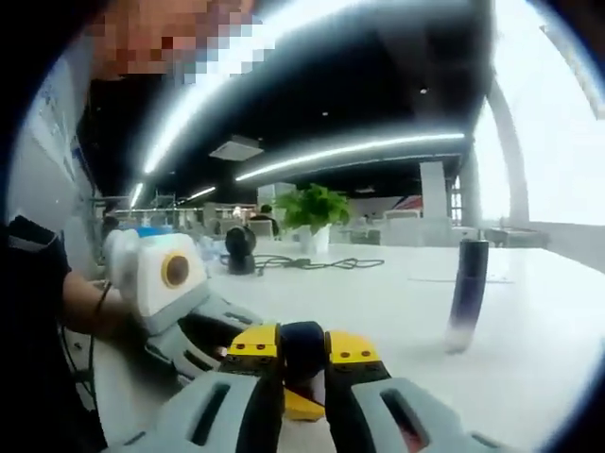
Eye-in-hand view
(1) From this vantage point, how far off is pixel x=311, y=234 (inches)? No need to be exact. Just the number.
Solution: 35
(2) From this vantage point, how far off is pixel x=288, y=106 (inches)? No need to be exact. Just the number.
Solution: 101
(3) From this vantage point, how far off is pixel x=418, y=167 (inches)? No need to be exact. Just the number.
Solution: 172
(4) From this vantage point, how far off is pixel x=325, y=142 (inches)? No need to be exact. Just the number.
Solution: 146
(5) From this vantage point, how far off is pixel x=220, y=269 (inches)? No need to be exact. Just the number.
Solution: 23
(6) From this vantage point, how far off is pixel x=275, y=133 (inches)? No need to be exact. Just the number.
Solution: 131
